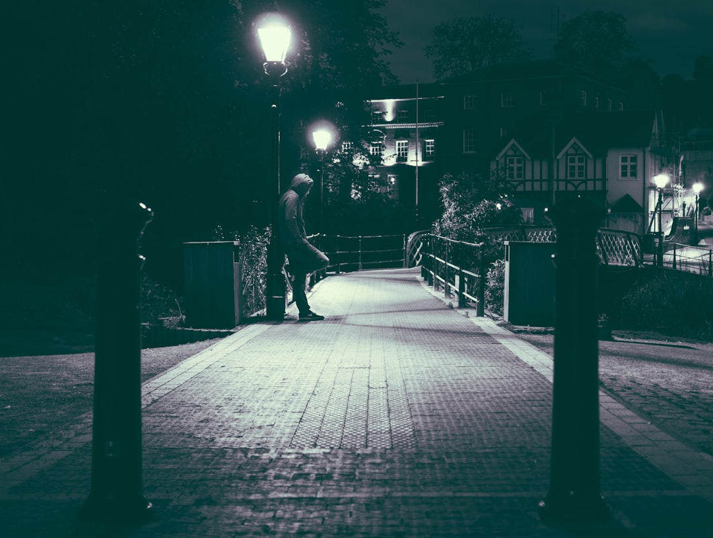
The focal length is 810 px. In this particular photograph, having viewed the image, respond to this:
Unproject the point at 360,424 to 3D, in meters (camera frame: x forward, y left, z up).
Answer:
(5.31, -0.03, -1.02)

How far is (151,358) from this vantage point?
8.88 m

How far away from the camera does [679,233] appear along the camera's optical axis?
6275cm

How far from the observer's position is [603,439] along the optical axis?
193 inches

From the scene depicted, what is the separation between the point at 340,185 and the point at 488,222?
44.4 feet

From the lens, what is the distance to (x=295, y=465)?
4.38m

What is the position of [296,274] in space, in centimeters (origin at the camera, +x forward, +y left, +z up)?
(1175, 87, -8)

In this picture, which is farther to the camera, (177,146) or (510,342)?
(177,146)

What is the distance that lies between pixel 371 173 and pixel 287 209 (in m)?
29.0

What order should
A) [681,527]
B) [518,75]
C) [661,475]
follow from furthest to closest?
[518,75]
[661,475]
[681,527]

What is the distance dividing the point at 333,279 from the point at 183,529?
1737 centimetres

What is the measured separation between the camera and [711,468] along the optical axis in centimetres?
432

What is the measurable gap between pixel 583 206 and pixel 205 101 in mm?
19505

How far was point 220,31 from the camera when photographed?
27.2 m

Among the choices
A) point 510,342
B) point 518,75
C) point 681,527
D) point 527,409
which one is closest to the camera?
point 681,527

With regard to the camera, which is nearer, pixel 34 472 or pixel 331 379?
pixel 34 472

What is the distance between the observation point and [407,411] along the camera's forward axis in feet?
18.6

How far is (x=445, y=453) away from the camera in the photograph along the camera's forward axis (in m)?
4.62

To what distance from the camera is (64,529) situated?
346 cm

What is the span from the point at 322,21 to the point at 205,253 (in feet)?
83.1

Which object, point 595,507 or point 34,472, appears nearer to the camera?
point 595,507

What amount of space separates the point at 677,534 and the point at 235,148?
21076mm

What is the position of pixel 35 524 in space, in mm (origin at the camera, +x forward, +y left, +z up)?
(3523, 1395, -1112)
